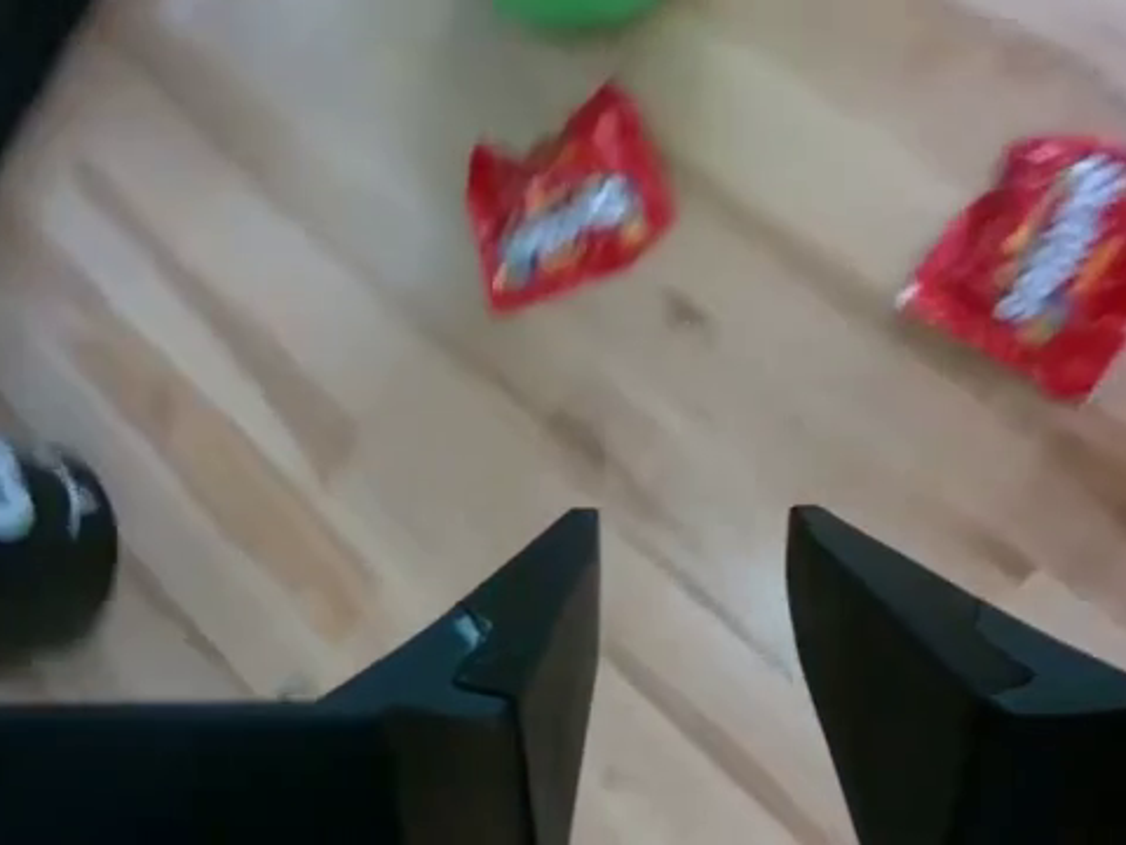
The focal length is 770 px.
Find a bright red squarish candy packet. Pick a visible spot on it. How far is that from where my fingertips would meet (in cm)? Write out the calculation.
Where the fingertips would meet: pixel (714, 548), depth ≈ 10.9 cm
Bright red squarish candy packet: pixel (1052, 261), depth ≈ 24.8 cm
Forward = object depth - fingertip depth = 24.8 - 10.9 = 13.9 cm
Right of the fingertips ≈ 12.5 cm
Down from the fingertips ≈ -7.0 cm
Total distance = √(forward² + right² + down²) = √(13.9² + 12.5² + (-7.0)²) = 20.0 cm
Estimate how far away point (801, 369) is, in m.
0.284
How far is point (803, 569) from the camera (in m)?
0.097
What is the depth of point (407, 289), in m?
0.336
